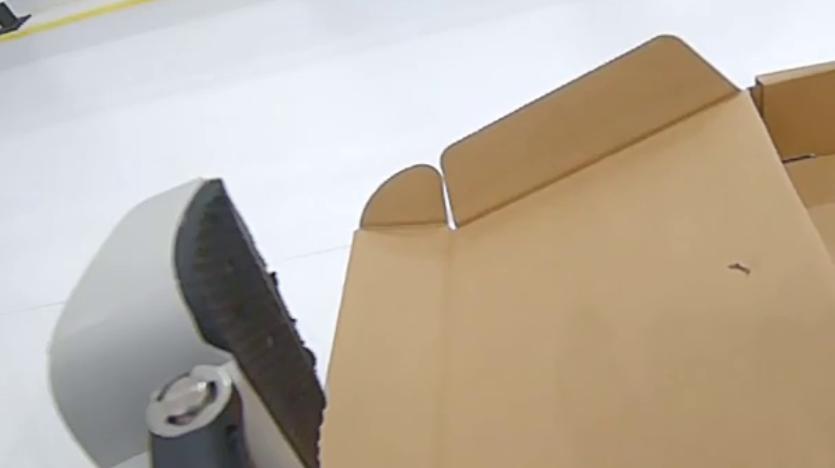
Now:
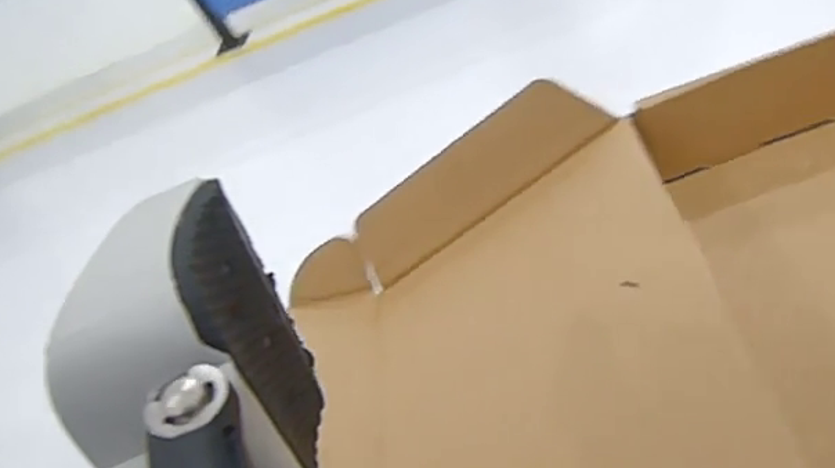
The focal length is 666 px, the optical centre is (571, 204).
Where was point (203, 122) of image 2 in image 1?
[255, 24]
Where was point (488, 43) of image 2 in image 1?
out of view
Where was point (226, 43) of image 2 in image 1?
out of view
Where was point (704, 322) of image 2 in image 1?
[824, 322]
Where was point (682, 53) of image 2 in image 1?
[750, 31]
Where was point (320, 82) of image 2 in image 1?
[376, 2]
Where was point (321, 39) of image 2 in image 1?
out of view
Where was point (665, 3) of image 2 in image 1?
out of view
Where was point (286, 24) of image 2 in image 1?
out of view
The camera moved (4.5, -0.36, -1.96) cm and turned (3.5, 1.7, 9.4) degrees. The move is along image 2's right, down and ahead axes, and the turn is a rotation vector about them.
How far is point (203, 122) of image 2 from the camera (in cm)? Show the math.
In image 1: (255, 24)
Lens distortion: small
Without the rotation = (255, 24) rotated by (-3.5, -1.7, -9.4) degrees = (212, 120)
Shift in x = 212 - 203 = 9 px, too small to triangulate
Depth by eye ~ 237.9 cm
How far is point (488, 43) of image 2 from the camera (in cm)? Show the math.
In image 1: out of view, so can't triangulate
Depth by eye ~ 217.8 cm
